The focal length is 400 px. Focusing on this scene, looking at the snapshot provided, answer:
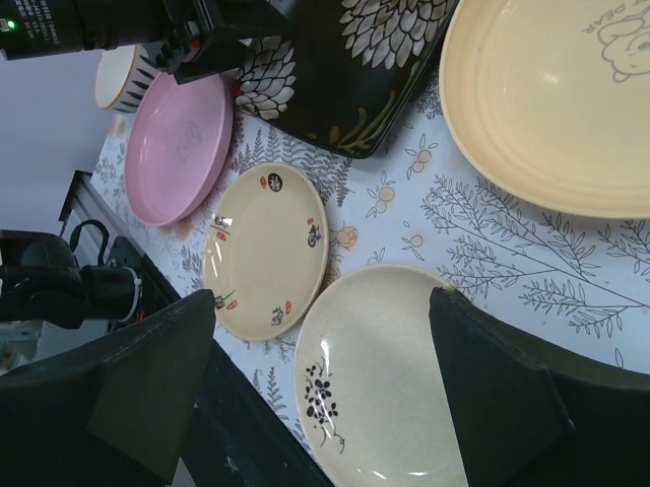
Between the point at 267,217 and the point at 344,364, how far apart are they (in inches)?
5.81

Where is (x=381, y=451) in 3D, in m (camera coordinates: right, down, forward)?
(0.036, 0.131, 0.255)

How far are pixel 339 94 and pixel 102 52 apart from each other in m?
0.48

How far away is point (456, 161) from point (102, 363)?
23.3 centimetres

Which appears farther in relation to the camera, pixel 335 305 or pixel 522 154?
pixel 335 305

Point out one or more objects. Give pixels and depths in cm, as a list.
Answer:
- striped cup [120, 79]: 49.0 cm
- pink plate [182, 147]: 46.3 cm

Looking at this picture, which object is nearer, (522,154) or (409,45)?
(522,154)

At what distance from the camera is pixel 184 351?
4.68 inches

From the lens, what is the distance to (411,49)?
275mm

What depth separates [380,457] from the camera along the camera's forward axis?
254 millimetres

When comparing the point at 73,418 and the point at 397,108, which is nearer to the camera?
the point at 73,418

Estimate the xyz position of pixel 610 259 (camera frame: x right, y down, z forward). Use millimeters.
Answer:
(144, 6, 199)

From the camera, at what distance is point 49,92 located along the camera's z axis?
0.58 meters

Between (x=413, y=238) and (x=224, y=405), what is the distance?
0.23m

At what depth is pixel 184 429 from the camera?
0.395 feet

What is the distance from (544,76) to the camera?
8.71 inches

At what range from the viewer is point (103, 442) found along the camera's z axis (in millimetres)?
77

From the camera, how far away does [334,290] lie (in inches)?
11.15
